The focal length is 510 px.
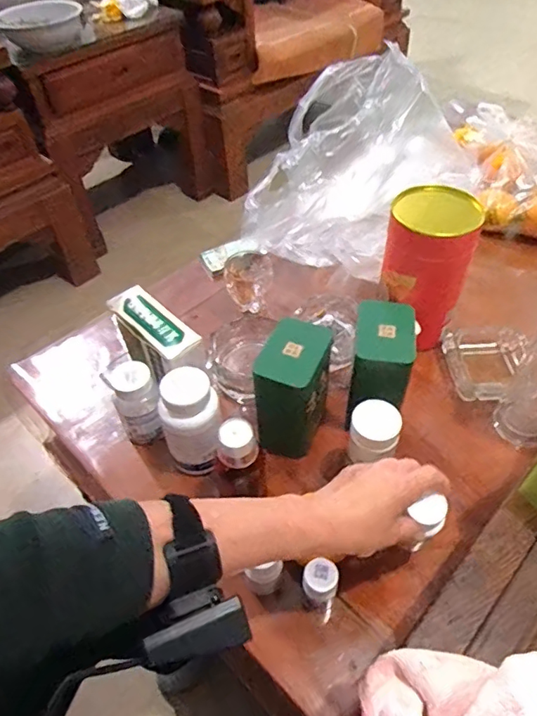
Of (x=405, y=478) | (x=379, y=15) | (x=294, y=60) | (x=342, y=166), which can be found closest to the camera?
(x=405, y=478)

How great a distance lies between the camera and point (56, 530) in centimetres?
29.9

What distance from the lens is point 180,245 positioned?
5.559 feet

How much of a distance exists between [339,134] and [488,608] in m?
0.613

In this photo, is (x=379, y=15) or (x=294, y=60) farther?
(x=379, y=15)

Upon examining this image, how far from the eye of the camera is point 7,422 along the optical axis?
3.901 ft

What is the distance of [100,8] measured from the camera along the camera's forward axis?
57.18 inches

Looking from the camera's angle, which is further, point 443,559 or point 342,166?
point 342,166

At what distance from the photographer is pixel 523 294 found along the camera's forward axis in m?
0.807

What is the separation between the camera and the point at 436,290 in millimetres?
642

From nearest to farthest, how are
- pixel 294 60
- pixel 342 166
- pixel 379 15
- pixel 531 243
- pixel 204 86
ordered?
pixel 342 166 → pixel 531 243 → pixel 204 86 → pixel 294 60 → pixel 379 15

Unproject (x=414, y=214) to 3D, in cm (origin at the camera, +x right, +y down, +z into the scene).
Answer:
(16.9, -16.7, 59.2)

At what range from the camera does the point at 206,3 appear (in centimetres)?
143.4

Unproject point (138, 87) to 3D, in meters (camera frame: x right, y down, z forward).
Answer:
(-0.355, -0.736, 1.393)

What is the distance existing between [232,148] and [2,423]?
1.118 meters

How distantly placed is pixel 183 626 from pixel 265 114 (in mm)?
1648

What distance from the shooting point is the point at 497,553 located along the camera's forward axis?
0.450m

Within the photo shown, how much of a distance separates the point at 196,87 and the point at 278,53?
354mm

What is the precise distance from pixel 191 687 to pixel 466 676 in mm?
650

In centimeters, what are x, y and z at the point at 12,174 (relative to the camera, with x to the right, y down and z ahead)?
(-61.6, -44.0, 122.9)

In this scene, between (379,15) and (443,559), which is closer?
(443,559)

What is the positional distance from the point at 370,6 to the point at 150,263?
1.236 meters

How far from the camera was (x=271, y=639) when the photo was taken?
18.99 inches
